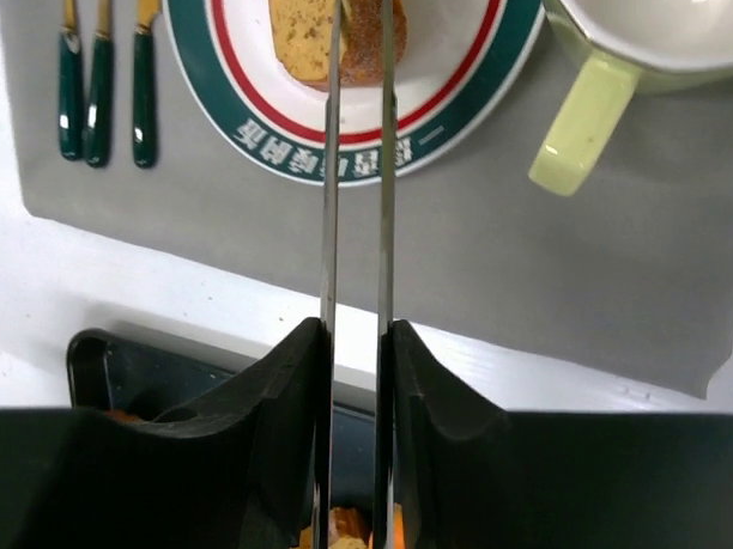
1. Depth check: is the mug at <652, 22> in front of the spot at <370, 241> from the camera's point of view? True or false?
True
2. Find the depth of the spot at <333, 459>. I need it in inches.
12.7
3. I'm trying to tell which is farther from the camera, the spot at <405, 23> or the spot at <721, 36>.
spot at <405, 23>
4. In the actual world, the mug at <652, 22> is how far from the spot at <333, 459>, in inches?
11.9
5. Depth of the spot at <443, 30> from the viewer, in inches?
8.6
